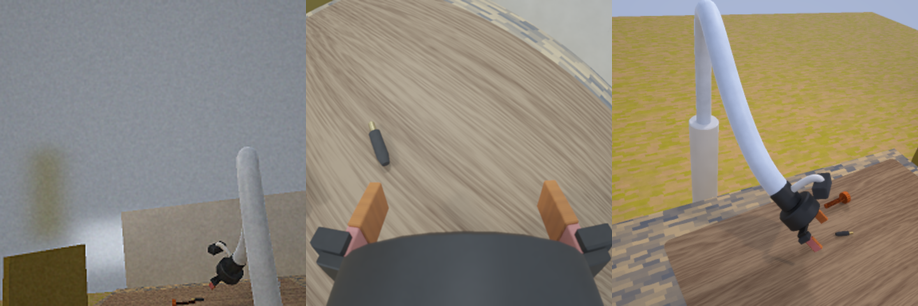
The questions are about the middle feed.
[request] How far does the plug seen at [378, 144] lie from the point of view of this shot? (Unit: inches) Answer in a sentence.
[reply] From the lens, the plug seen at [378, 144] is about 5.6 inches away.
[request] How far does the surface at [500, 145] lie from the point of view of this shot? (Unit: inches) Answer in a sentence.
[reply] From the lens, the surface at [500, 145] is about 6.6 inches away.
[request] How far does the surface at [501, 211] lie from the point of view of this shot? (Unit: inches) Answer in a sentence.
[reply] From the lens, the surface at [501, 211] is about 5.7 inches away.
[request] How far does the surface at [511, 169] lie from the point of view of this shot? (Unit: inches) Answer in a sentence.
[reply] From the lens, the surface at [511, 169] is about 6.3 inches away.
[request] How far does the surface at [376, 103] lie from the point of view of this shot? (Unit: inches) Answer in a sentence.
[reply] From the lens, the surface at [376, 103] is about 6.7 inches away.
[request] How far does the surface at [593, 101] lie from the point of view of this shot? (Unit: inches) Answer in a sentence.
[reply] From the lens, the surface at [593, 101] is about 8.6 inches away.
